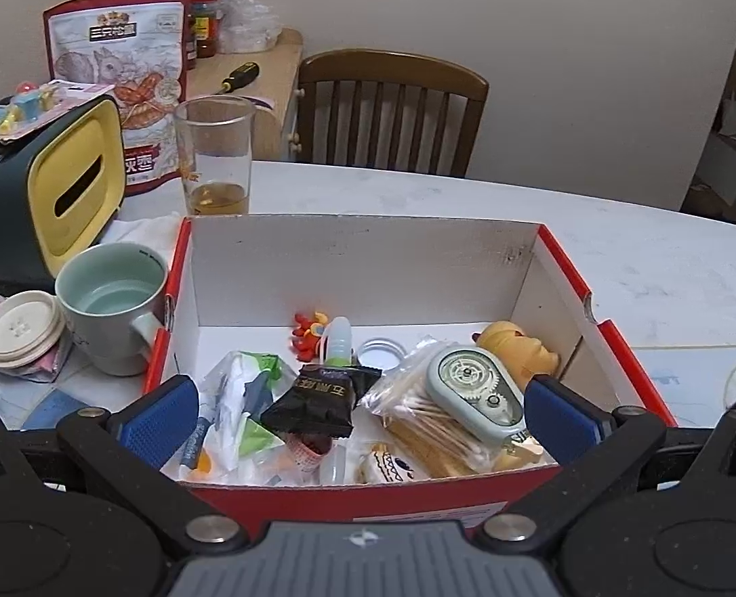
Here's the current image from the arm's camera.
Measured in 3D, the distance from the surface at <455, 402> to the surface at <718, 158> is 122.8 inches.
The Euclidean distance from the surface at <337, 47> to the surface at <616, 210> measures 30.9 inches.
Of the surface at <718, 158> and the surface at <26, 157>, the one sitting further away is the surface at <718, 158>.
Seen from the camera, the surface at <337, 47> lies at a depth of 43.9 inches.
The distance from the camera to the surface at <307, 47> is 43.7 inches.
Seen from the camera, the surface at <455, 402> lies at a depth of 11.8 inches.
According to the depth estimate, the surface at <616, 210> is 26.4 inches from the camera.
